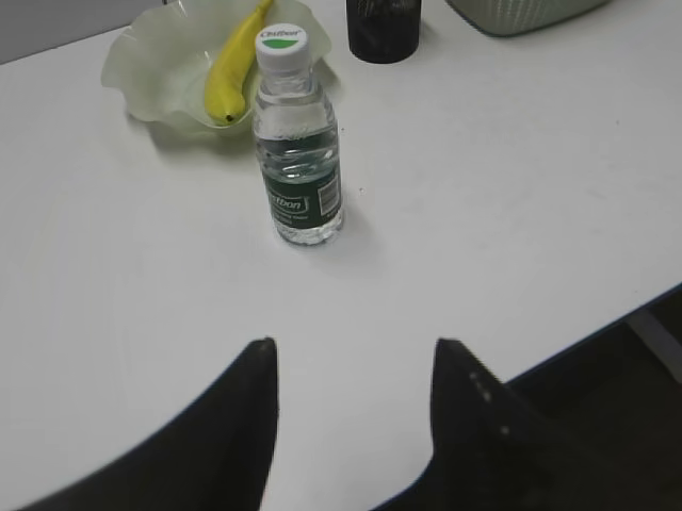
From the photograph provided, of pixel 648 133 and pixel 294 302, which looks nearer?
pixel 294 302

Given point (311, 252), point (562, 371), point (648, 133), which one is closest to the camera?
point (562, 371)

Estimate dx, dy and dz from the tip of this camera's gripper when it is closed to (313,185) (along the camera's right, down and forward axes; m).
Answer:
(-0.022, -0.070, 0.244)

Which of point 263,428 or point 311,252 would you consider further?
point 311,252

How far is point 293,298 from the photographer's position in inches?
15.46

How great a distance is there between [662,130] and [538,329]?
0.247 metres

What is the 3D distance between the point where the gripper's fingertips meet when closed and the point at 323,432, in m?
0.232

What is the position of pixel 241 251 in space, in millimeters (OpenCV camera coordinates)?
(-80, 14, 421)

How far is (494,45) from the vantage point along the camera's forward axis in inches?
22.32

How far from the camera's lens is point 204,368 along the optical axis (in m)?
0.364

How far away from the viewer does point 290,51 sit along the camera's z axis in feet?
0.972

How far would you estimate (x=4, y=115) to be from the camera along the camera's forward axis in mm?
539

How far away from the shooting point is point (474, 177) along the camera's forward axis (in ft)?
1.494

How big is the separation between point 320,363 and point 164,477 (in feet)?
0.983

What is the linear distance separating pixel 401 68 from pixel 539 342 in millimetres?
321

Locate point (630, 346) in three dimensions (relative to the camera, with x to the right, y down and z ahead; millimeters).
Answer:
(601, 233, 1101)

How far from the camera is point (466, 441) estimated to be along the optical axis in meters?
0.091

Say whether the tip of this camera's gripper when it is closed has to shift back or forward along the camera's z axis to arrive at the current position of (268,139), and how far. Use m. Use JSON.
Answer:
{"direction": "forward", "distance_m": 0.217}

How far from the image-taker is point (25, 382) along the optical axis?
1.196 ft

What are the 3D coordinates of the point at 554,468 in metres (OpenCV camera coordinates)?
(0.028, 0.031, 0.070)

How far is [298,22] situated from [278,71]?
0.852 ft

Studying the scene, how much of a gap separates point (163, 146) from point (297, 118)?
0.224m

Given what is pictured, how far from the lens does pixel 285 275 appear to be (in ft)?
1.331

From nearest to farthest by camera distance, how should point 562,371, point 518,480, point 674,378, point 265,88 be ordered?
1. point 518,480
2. point 265,88
3. point 562,371
4. point 674,378

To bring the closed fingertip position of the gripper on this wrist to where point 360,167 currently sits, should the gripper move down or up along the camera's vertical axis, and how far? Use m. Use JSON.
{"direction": "up", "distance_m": 0.096}

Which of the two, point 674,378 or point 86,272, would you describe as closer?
point 86,272

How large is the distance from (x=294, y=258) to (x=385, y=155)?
0.134 metres
